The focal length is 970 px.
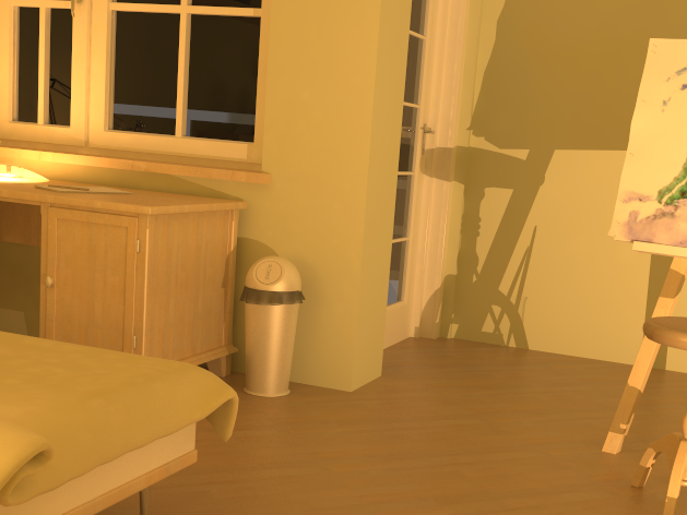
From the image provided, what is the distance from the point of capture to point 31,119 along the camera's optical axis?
458 cm

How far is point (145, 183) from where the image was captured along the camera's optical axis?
4192 mm

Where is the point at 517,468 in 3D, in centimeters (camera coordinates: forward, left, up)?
(307, -56, -68)

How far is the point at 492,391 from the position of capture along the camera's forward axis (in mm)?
4068

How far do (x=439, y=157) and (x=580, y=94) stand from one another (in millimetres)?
772

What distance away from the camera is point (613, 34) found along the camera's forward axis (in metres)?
4.73

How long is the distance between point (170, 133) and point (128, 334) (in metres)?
1.17

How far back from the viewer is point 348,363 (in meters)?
3.89

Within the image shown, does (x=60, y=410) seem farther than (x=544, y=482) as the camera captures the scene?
No

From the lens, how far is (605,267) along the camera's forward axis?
4825 millimetres

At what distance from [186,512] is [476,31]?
3.22m

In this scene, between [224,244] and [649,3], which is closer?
[224,244]

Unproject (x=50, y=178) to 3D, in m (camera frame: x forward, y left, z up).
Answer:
(4.38, 1.28, 0.34)

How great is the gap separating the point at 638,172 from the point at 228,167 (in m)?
1.74

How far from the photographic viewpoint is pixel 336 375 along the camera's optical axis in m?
3.91

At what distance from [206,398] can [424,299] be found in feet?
9.50

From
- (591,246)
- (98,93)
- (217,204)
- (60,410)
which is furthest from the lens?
(591,246)

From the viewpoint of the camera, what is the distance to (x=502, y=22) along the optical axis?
4.94m

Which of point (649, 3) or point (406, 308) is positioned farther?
point (406, 308)

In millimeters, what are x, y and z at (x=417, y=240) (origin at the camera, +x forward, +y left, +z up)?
(5046, -388, 87)

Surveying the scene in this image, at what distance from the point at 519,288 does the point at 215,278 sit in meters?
1.81

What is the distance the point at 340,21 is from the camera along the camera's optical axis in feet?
12.4

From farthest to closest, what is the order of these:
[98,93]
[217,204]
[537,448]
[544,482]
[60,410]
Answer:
1. [98,93]
2. [217,204]
3. [537,448]
4. [544,482]
5. [60,410]
